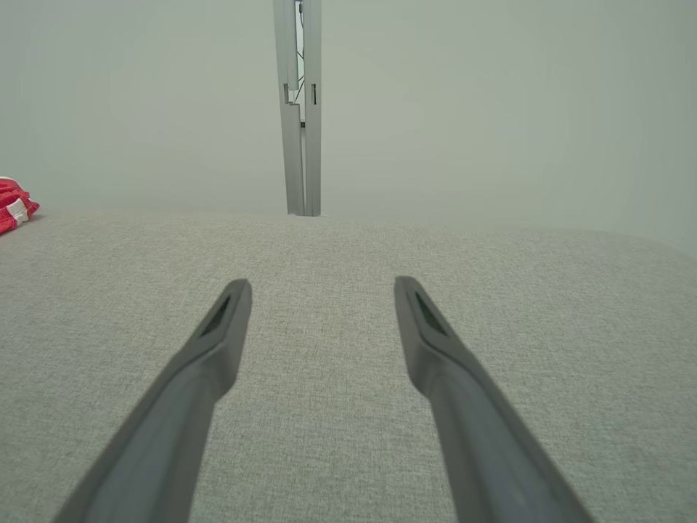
Q: Please compare the spot at 172,441 and the spot at 539,367 and say which is nearer to the camera.
A) the spot at 539,367 B) the spot at 172,441
A: B
Q: Measure the straight-line distance from the spot at 432,340 to the spot at 365,503.
A) 20.2 centimeters B) 13.8 centimeters C) 9.4 centimeters
A: B
Q: What is the distance between the spot at 208,481 and the spot at 539,367, measured point to point?
A) 15.6 centimeters B) 22.2 centimeters
A: B
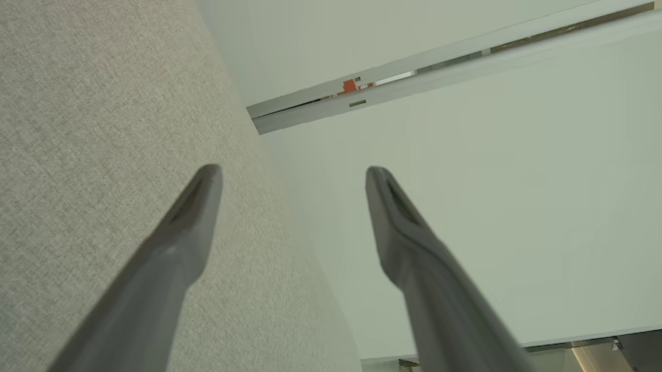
Q: Please compare the spot at 356,292 and the spot at 439,2 and say which is nearer to the camera.
A) the spot at 439,2 B) the spot at 356,292
A: A
Q: Measure the straight-line distance from the spot at 206,119 to the spot at 356,292.
A) 384.3 centimeters B) 188.5 centimeters C) 783.4 centimeters D) 92.4 centimeters
A: D
Q: What is the distance between the spot at 77,65 and the spot at 512,184, measured point to point?
A) 89.1 centimeters B) 188.2 centimeters
A: A
